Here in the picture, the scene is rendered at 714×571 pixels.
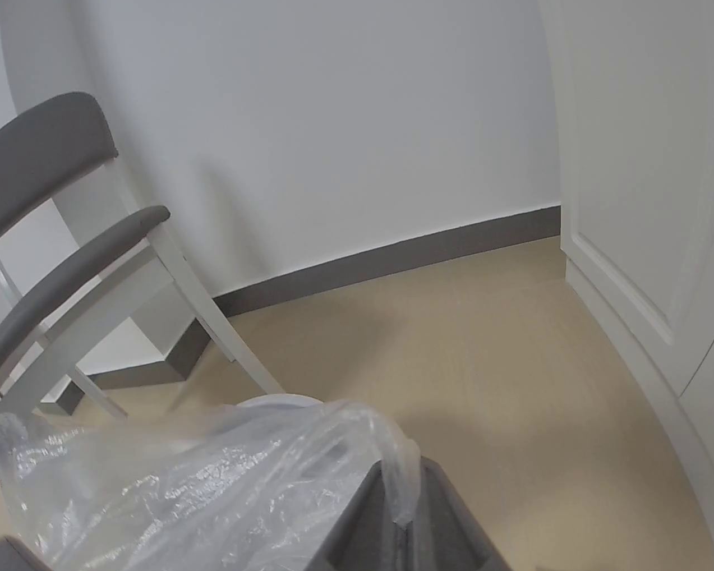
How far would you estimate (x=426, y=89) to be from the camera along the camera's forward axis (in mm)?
578

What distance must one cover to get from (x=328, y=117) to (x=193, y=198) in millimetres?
454

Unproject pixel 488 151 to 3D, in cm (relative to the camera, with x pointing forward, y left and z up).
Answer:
(63.1, -31.1, 33.6)

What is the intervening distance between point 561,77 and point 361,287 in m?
0.693

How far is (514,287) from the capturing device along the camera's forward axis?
24.16 inches

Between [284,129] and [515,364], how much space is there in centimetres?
72.8

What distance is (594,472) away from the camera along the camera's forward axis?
10.00 inches

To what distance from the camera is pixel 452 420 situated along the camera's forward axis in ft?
1.358

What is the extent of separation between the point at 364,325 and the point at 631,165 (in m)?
0.611

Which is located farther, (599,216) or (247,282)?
(247,282)

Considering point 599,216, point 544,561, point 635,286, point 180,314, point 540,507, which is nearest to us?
point 544,561

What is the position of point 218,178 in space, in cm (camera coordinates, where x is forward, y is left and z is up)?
(75.1, 38.4, 29.3)

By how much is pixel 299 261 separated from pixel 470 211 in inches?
20.01

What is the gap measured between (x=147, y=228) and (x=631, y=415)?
27.23 inches

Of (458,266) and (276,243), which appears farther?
(276,243)

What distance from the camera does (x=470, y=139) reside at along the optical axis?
62.4 cm

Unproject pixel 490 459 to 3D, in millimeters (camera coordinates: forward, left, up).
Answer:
(337, -184, -246)

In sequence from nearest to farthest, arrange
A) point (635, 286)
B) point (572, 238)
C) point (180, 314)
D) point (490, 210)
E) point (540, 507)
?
point (540, 507), point (635, 286), point (572, 238), point (490, 210), point (180, 314)

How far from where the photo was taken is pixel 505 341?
1.638 ft

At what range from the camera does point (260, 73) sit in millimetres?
596

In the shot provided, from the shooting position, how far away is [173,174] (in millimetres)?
752

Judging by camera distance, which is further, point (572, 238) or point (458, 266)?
point (458, 266)

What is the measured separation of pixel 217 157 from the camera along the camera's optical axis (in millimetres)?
720
